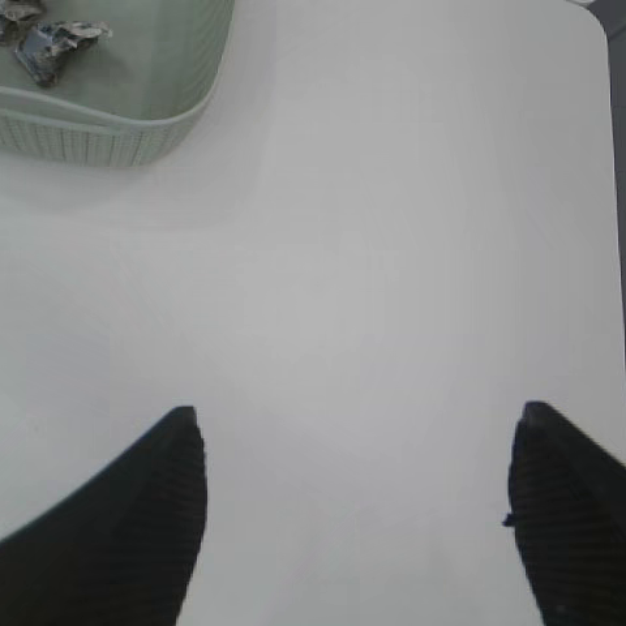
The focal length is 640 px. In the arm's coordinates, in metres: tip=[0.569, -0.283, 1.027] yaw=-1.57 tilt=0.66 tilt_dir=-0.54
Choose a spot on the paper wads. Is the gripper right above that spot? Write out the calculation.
Paper wads: pixel (52, 41)
Going straight down, the gripper lands at: (181, 390)
Gap right in the picture ≈ -0.069 m
Gap up in the picture ≈ 0.178 m
Picture right, in the arm's axes = (cos(yaw), sin(yaw)) = (cos(-1.57), sin(-1.57)) = (0.001, -1.000)
Picture up, in the arm's axes = (-sin(yaw), cos(yaw)) = (1.000, 0.001)
Move = gap right * picture right + gap up * picture up = -0.069 * (0.001, -1.000) + 0.178 * (1.000, 0.001) = (0.178, 0.069) m
Target = tip + move = (0.569, -0.283) + (0.178, 0.069) = (0.747, -0.214) m
Length of the move = sqrt(0.178^2 + 0.069^2) = 0.191 m
Lined up (within 0.02 m)? 0.191 >= 0.02, so no
